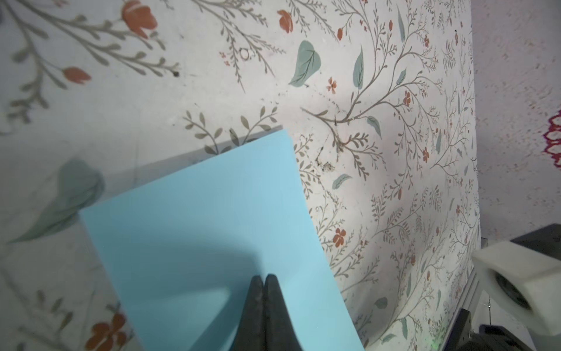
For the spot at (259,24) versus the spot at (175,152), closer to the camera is the spot at (175,152).
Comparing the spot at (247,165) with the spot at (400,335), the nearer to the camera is the spot at (247,165).
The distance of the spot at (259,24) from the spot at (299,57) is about 3.0 cm.
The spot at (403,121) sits 20.4 cm from the camera.
